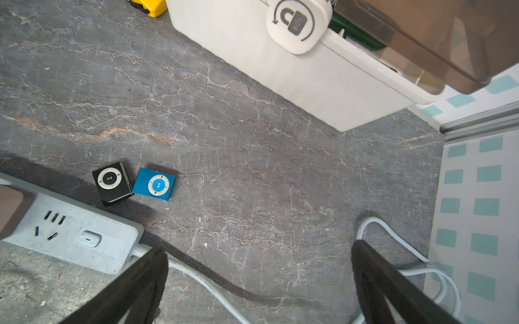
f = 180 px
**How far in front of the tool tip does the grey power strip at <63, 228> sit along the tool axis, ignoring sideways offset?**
0.063 m

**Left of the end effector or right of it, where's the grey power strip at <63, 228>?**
Left

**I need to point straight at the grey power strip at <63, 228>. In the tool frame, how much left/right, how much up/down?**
Left 0.186 m and down 0.048 m

